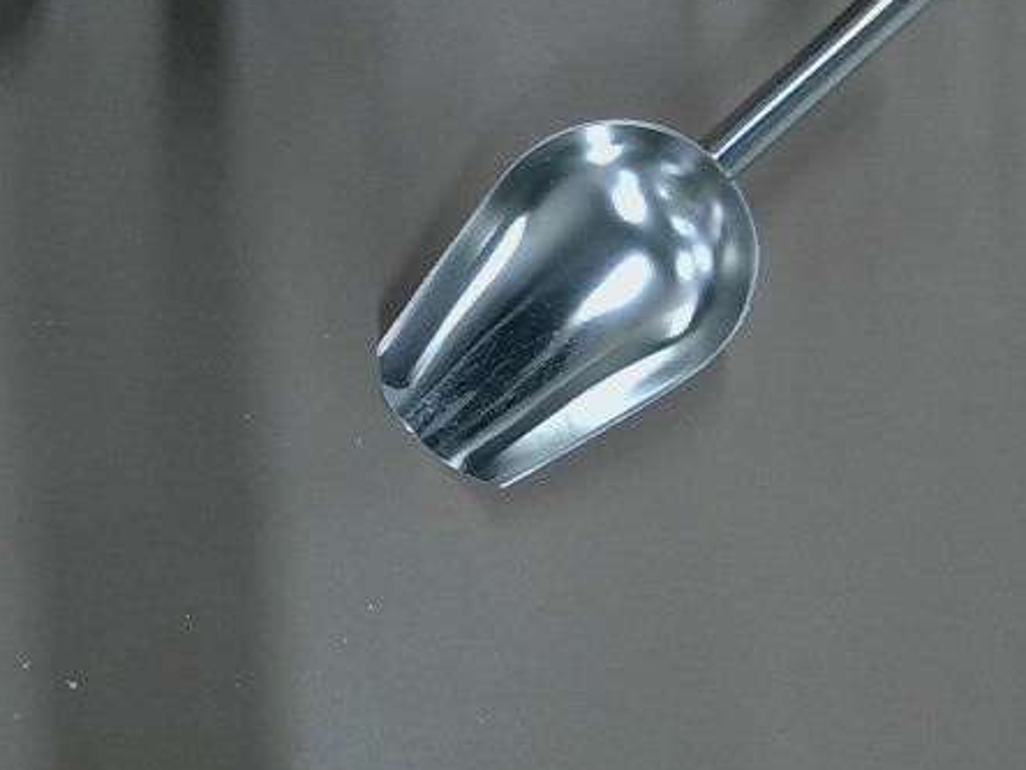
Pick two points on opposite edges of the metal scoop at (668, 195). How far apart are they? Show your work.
True span ≈ 7.7 cm
Edge pixels: (595, 123), (754, 281)
Apparent span = √((754 − 595)² + (281 − 123)²) = 224 px
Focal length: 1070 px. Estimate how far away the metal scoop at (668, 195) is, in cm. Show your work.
Depth = focal length × true span / apparent span = 1070 × 7.7 / 224 = 36.8 cm
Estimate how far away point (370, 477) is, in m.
0.410
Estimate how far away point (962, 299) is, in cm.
41.3
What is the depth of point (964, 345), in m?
0.413
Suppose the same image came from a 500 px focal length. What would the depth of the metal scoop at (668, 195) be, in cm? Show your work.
Depth = focal length × true span / apparent span = 500 × 7.7 / 224 = 17.2 cm
